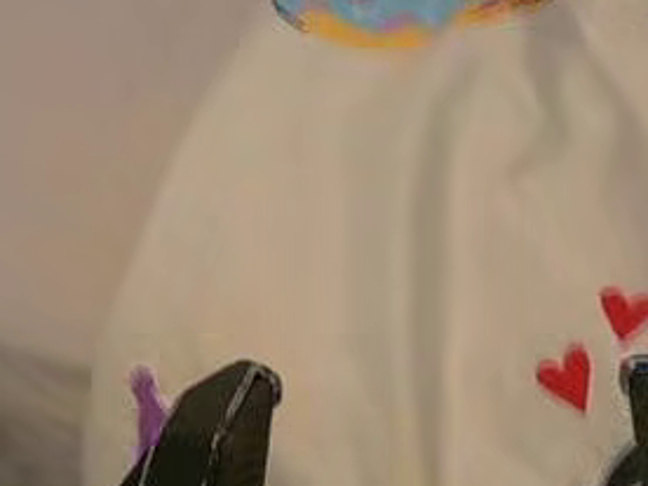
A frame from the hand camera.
Distance of pixel (x=106, y=449) from the lens?
A) 273 mm
B) 405 mm
C) 889 mm
D) 600 mm
B)
At what distance from the camera does pixel (x=449, y=456) appear?
A) 180 mm
B) 348 mm
B)
Quick one: pixel (x=228, y=468) or pixel (x=510, y=473), which is farther out from the camera?
A) pixel (x=510, y=473)
B) pixel (x=228, y=468)
A)
Depth of pixel (x=259, y=459) from the viewer?
A) 101 mm
B) 63 mm
A)
Is the gap between the camera and pixel (x=259, y=440) smaller than 200 mm?
A) Yes
B) No
A)
How much distance separates the camera from pixel (x=426, y=444)?
A) 597 mm
B) 351 mm
B)
